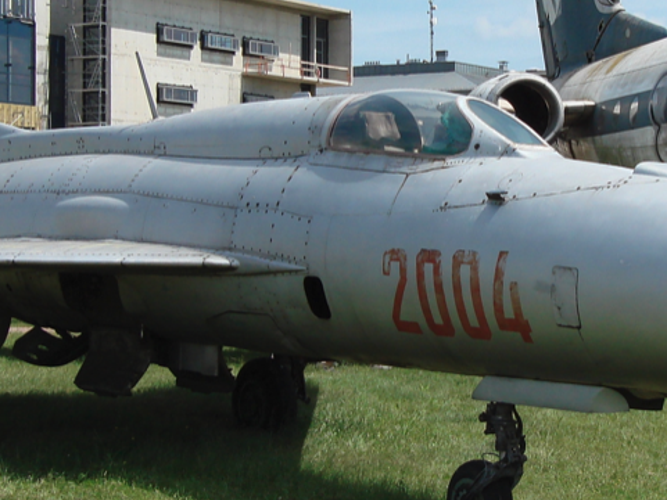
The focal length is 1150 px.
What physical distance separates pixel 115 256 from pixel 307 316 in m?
1.47

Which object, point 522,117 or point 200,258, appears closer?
point 200,258

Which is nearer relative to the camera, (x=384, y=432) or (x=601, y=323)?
(x=601, y=323)

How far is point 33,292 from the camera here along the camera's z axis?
32.2 feet

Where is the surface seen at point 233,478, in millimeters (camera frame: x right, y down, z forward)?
(-727, 1658, 8385)

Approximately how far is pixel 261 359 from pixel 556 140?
306 inches

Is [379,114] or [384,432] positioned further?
[384,432]

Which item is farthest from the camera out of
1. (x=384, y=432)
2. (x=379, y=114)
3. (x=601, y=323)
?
(x=384, y=432)

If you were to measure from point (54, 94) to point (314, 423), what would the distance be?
170 ft

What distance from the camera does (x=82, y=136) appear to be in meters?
10.9

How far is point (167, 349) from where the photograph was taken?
990cm

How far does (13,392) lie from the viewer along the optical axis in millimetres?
12255

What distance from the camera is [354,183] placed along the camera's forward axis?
7.92m

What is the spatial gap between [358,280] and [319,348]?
35.5 inches

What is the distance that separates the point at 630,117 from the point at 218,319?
839 cm

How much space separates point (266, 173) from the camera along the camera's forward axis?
28.4 feet

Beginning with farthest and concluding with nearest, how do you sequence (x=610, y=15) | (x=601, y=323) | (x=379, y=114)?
(x=610, y=15), (x=379, y=114), (x=601, y=323)

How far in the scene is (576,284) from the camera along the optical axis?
6.35m

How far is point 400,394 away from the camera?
12252mm

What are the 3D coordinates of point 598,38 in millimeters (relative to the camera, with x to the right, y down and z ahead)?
(4200, -3372, 18271)

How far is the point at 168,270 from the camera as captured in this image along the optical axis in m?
8.20

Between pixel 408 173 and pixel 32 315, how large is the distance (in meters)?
4.24

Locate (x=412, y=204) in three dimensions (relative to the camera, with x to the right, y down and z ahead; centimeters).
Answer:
(51, -30, 739)
